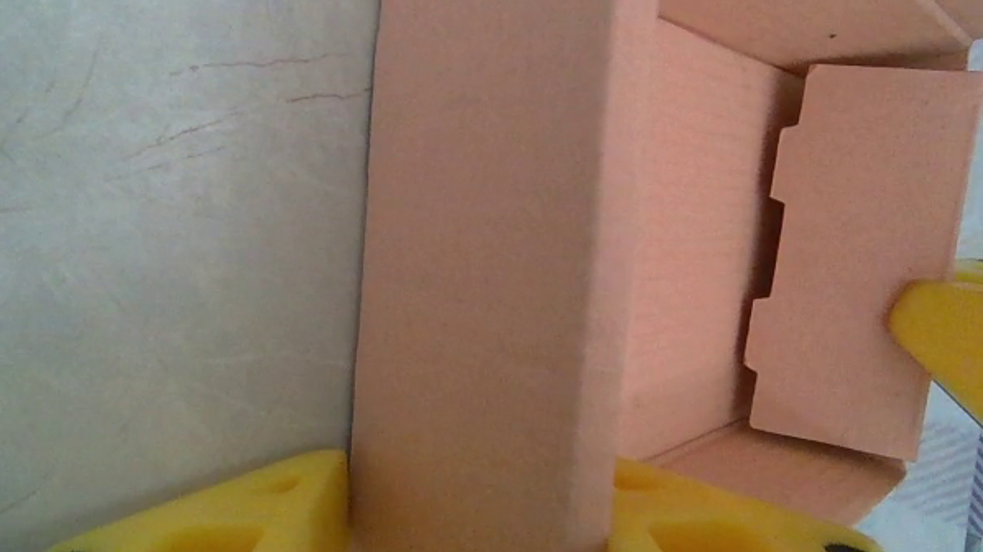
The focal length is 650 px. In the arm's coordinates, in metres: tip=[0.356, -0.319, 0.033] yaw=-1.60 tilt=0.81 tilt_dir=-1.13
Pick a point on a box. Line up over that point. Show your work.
Box: at (609, 15)
Spot straight below the gripper: (397, 454)
Gap right in the picture ≈ -0.007 m (as if seen from straight overhead; perspective puts the point's pixel right of the landing spot)
Gap up in the picture ≈ 0.060 m
Picture right, in the arm's axes = (cos(yaw), sin(yaw)) = (cos(-1.60), sin(-1.60)) = (-0.029, -1.000)
Picture up, in the arm's axes = (-sin(yaw), cos(yaw)) = (1.000, -0.029)
Move = gap right · picture right + gap up · picture up = -0.007 · (-0.029, -1.000) + 0.060 · (1.000, -0.029) = (0.060, 0.005) m
New position = tip + move = (0.356, -0.319) + (0.060, 0.005) = (0.416, -0.314) m
Length of the move = √(0.060² + 0.005²) = 0.060 m
Lined up to begin with (within 0.02 m)? 0.060 ≥ 0.02, so no
